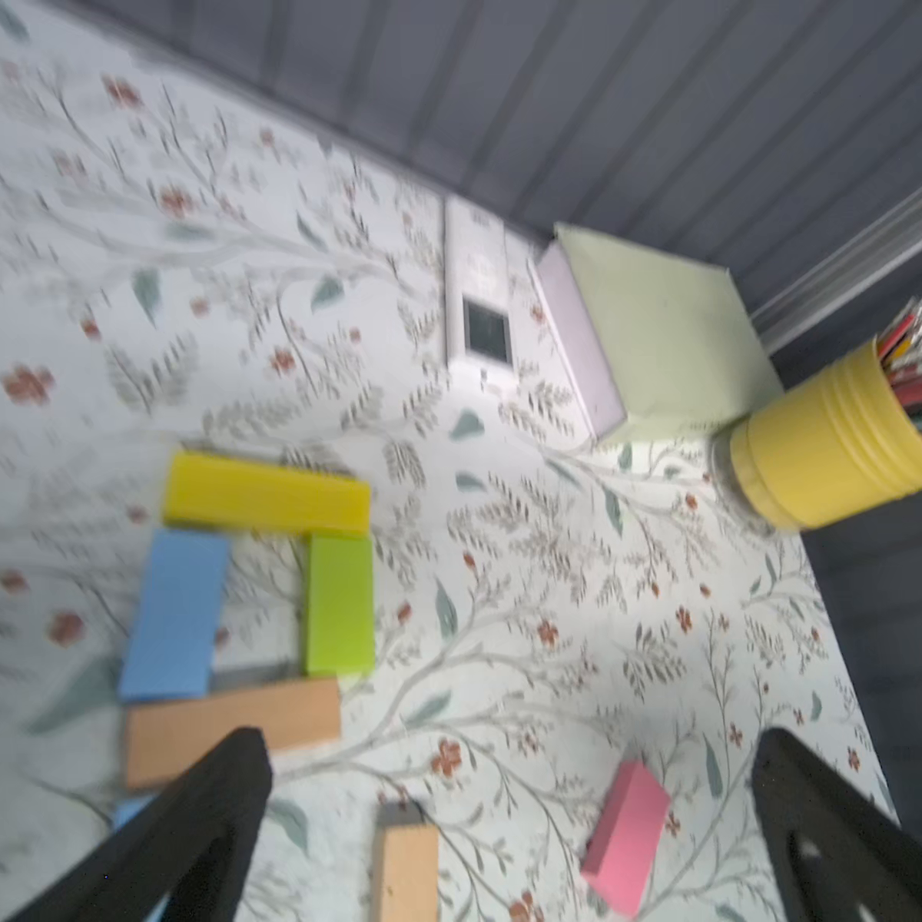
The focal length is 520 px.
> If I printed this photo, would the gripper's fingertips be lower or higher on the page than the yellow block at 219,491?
The gripper's fingertips are lower in the photo.
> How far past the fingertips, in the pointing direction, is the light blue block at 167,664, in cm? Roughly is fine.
About 8 cm, forward only.
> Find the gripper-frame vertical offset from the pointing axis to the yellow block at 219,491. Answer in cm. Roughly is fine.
Shift 3 cm down.
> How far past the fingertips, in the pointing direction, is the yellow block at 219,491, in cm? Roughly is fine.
About 14 cm, forward only.
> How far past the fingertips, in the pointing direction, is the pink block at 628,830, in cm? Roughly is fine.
About 10 cm, forward only.
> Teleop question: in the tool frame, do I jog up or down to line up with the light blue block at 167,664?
It's down.
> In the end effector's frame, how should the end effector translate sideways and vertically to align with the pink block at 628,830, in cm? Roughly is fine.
You'd move 6 cm to the right and 20 cm down.
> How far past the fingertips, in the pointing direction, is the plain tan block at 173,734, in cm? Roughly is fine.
About 6 cm, forward only.
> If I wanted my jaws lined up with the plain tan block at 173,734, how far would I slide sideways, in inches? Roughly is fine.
It comes to 5 in to the left.
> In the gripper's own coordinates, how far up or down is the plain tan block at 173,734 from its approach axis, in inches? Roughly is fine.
It's 3 in down.
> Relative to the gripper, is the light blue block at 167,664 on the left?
Yes.
